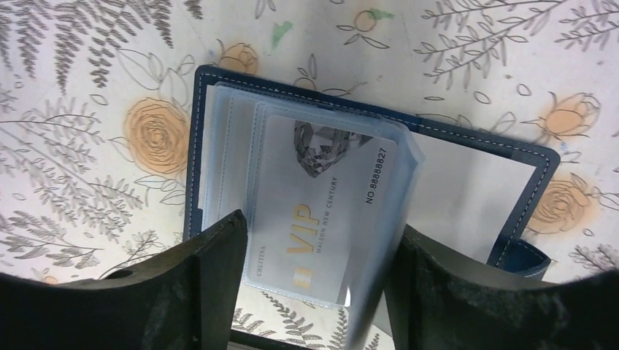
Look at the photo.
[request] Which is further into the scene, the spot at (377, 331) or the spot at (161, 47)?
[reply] The spot at (377, 331), by depth.
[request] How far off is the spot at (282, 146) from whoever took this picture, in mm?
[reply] Approximately 132 mm.
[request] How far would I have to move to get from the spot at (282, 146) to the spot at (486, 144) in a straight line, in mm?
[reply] Approximately 87 mm.
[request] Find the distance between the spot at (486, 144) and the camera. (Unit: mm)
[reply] Around 134 mm.
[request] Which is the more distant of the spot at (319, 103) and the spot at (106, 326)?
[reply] That's the spot at (319, 103).
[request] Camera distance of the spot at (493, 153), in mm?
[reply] Depth: 134 mm.
